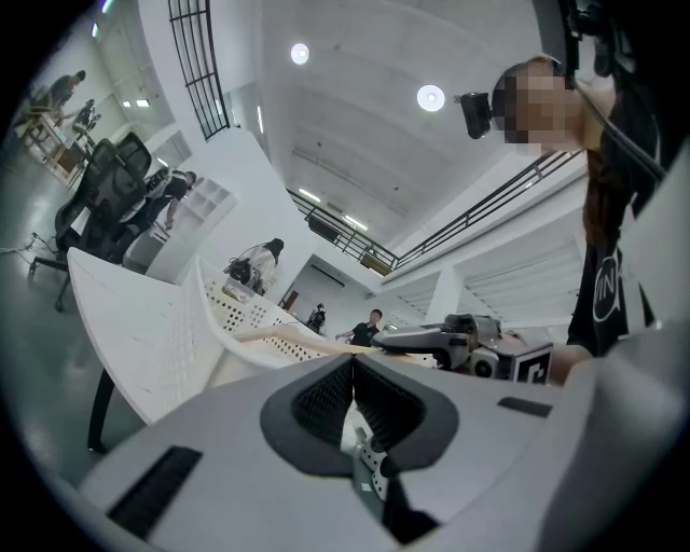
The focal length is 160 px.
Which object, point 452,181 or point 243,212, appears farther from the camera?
point 452,181

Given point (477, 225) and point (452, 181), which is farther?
point (452, 181)

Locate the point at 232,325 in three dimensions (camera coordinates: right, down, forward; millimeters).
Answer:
(-278, 120, 337)

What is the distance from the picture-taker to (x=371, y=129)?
11.823 ft

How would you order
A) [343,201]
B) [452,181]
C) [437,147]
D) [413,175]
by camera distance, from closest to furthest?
[437,147] → [452,181] → [413,175] → [343,201]

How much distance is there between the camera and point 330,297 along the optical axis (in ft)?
15.554

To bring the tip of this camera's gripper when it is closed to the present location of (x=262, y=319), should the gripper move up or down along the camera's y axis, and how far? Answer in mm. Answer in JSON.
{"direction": "down", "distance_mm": 64}

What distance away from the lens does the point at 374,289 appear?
13.776 ft

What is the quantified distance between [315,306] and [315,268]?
1115 mm

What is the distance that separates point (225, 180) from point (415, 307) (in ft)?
17.884

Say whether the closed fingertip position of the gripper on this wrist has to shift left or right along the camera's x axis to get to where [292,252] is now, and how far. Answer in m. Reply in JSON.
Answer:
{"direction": "left", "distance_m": 0.872}

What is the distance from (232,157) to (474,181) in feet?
16.853

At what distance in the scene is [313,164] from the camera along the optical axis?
18.041 ft

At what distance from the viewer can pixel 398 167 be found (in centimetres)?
423.4

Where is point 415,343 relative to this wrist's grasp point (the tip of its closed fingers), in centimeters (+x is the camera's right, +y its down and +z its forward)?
(6.2, 1.6, 4.3)

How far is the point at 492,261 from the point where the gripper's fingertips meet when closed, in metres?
2.184

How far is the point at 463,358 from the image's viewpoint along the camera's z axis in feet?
0.467

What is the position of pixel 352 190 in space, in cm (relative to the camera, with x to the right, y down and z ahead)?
(17.4, -328.2, 584.4)

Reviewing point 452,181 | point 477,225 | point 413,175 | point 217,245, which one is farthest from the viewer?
point 413,175

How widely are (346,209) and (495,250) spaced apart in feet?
20.580

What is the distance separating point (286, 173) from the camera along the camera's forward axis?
5.991 m

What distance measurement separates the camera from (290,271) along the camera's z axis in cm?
240.7

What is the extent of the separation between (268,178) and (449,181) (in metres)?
4.473

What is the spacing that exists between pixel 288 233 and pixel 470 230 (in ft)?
8.648

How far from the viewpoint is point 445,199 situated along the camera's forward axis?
145.44 inches

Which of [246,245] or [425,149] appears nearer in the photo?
[246,245]

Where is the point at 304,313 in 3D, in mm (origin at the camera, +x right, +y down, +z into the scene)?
(-1212, 1068, 4459)
